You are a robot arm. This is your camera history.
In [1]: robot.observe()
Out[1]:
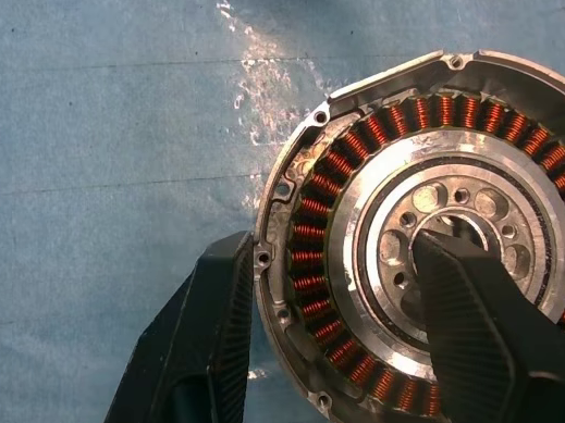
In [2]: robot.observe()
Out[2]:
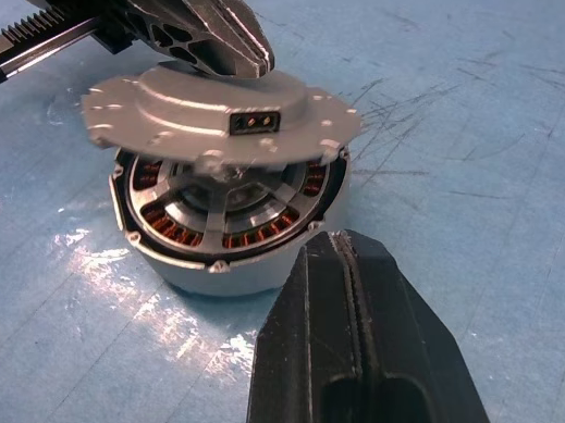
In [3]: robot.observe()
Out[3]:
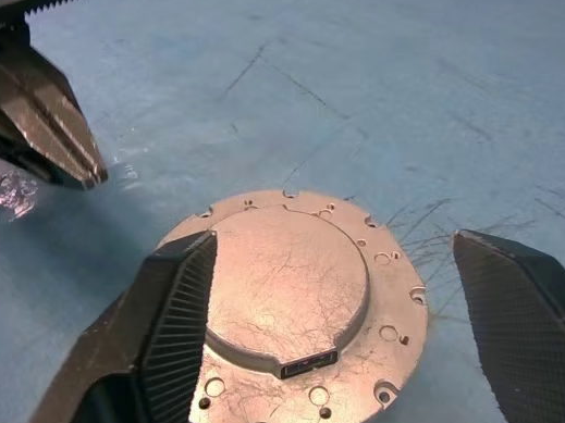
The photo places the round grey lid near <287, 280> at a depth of 14 centimetres.
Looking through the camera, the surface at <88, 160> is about 14 centimetres away.
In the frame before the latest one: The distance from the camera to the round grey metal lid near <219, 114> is 13 centimetres.
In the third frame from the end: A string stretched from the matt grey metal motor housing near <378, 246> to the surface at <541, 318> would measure 4 centimetres.
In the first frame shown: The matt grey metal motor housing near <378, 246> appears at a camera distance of 11 centimetres.
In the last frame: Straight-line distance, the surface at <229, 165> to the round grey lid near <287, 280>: 12 centimetres.
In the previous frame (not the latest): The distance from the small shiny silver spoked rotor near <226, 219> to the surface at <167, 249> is 2 centimetres.
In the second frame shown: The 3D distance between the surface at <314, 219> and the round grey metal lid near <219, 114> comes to 5 centimetres.
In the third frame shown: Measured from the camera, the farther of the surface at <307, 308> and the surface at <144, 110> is the surface at <144, 110>.
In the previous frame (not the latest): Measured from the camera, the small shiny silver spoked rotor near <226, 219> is 16 centimetres away.
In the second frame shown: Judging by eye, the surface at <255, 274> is 15 centimetres from the camera.
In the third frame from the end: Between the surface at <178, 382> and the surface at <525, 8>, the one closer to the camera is the surface at <178, 382>.
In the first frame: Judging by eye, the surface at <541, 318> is 7 centimetres from the camera.
